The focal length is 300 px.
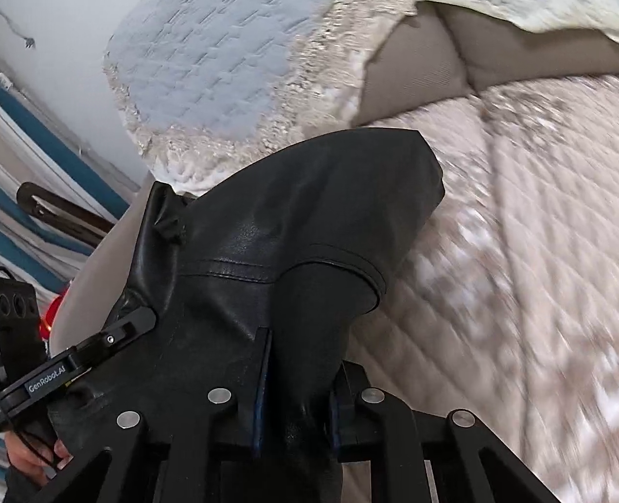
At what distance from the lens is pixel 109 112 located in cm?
96.6

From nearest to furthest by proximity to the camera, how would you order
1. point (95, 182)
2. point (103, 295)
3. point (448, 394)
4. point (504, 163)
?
point (448, 394) < point (504, 163) < point (103, 295) < point (95, 182)

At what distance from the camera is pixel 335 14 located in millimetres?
323

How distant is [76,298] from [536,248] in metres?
0.760

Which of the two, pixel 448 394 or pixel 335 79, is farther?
pixel 335 79

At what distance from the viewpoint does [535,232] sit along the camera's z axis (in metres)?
0.193

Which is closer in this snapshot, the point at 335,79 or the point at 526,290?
the point at 526,290

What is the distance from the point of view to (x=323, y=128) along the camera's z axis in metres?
0.448

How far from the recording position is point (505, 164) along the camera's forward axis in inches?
9.90

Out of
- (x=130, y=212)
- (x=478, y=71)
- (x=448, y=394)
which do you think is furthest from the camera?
(x=130, y=212)

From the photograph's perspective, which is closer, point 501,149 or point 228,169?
point 501,149

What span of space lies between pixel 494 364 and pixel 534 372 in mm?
29

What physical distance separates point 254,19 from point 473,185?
1.337 ft

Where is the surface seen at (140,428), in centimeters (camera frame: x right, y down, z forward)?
(-4.8, 5.0, 6.4)

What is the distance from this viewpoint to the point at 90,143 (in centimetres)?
109.5

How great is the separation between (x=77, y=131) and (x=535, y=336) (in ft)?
5.426

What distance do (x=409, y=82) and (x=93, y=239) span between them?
1115 millimetres

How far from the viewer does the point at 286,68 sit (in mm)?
398

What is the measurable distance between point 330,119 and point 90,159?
4.470ft

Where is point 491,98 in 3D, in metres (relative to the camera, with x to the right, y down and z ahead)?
(0.259, -0.216, 0.323)

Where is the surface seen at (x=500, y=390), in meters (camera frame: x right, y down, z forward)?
(0.119, 0.083, 0.141)

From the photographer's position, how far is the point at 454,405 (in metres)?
0.153

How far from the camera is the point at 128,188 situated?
1339mm
